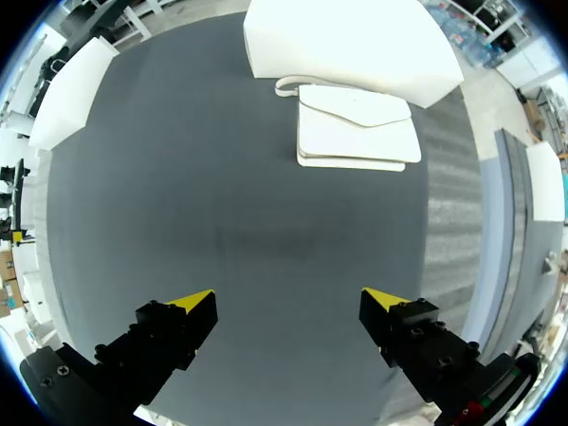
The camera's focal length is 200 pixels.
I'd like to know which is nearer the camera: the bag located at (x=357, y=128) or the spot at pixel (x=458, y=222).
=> Closer: the bag located at (x=357, y=128)
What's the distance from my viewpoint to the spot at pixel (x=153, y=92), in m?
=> About 0.332 m from the camera.
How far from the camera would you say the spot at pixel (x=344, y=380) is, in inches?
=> Close to 12.1 in.
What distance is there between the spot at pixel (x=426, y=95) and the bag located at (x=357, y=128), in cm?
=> The distance is about 22.2 cm.
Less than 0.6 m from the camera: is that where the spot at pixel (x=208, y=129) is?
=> Yes.
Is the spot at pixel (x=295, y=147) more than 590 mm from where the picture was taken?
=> No.
